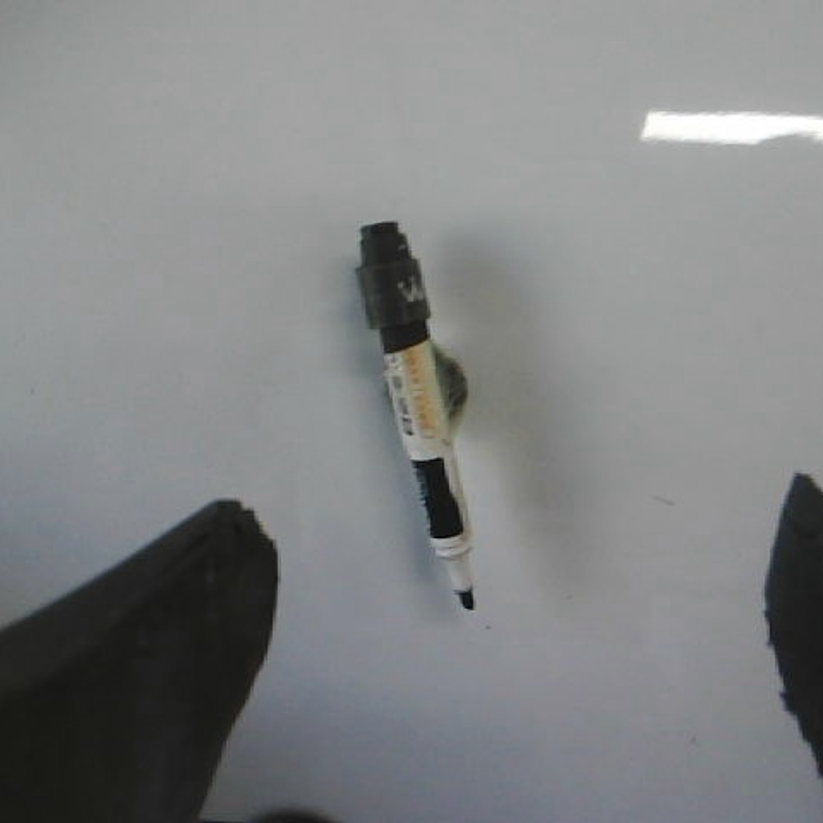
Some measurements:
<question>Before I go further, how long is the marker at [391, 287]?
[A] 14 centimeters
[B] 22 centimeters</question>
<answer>A</answer>
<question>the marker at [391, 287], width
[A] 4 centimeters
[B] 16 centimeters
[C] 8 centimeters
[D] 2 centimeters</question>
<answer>D</answer>
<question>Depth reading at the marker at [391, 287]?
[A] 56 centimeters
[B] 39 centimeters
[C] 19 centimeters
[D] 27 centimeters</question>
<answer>D</answer>
